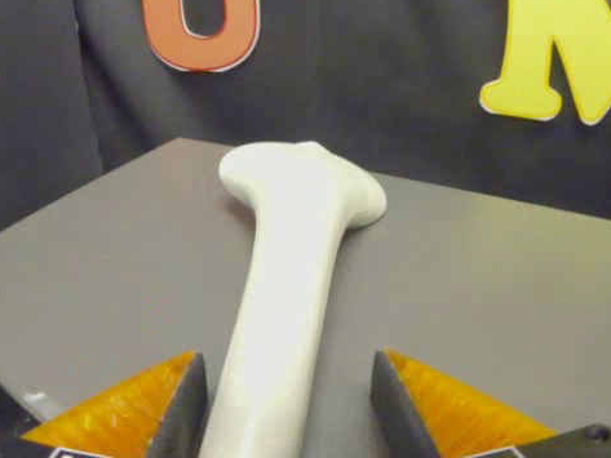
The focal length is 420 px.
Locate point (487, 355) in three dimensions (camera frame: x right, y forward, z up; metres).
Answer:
(0.087, 0.179, -0.072)

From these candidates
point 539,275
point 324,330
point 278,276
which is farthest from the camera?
point 539,275

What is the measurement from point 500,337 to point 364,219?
122 millimetres

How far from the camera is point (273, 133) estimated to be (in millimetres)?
696

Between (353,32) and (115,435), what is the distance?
62.0 centimetres

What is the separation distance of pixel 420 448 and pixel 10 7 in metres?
0.925

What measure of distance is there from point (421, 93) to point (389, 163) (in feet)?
0.467

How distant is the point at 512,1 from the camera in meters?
0.432

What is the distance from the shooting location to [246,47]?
612mm

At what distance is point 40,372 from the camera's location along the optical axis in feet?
0.486

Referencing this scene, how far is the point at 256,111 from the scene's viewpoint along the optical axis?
26.84 inches

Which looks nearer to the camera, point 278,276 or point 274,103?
point 278,276

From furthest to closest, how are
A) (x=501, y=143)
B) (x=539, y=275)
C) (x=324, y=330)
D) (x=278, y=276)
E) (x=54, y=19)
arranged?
(x=54, y=19), (x=501, y=143), (x=539, y=275), (x=324, y=330), (x=278, y=276)

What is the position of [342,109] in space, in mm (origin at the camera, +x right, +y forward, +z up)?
(60, 629, 215)

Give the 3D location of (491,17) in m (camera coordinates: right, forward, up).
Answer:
(0.261, 0.461, 0.328)

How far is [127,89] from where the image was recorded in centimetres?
70.6

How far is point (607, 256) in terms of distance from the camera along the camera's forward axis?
254 millimetres

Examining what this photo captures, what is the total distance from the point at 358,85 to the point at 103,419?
0.608m

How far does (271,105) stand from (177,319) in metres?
0.556

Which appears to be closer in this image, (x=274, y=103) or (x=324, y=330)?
(x=324, y=330)

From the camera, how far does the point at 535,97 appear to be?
499mm

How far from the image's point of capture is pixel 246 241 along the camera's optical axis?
24.9 cm

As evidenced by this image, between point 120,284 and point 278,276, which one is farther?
point 120,284
